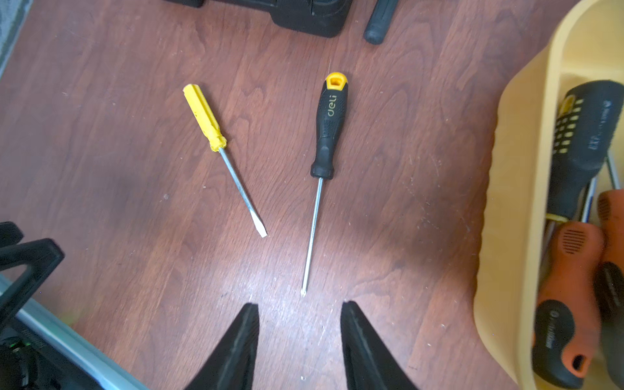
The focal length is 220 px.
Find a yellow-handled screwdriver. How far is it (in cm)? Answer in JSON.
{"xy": [193, 95], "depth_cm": 22.2}
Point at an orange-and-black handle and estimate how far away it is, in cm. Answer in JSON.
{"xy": [560, 335], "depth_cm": 14.0}
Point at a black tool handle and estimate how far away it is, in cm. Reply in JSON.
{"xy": [378, 26], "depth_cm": 19.9}
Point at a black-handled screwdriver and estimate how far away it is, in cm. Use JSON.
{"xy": [332, 102], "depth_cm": 19.1}
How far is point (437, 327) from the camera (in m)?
0.177
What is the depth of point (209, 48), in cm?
23.9
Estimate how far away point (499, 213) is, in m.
0.149
